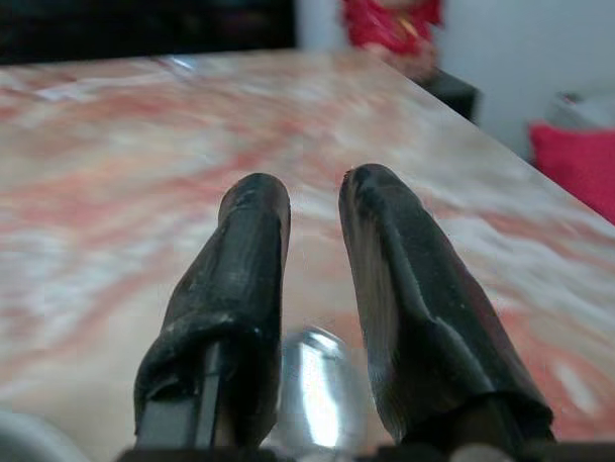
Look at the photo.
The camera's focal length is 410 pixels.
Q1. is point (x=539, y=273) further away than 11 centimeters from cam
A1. yes

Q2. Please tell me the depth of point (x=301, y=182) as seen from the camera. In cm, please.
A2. 34.1 centimeters

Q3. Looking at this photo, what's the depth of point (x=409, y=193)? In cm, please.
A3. 8.5 centimeters

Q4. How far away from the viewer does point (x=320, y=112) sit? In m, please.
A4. 0.481 meters

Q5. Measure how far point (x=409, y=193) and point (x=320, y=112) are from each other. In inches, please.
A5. 16.4 inches

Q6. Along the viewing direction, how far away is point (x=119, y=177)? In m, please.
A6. 0.354 meters

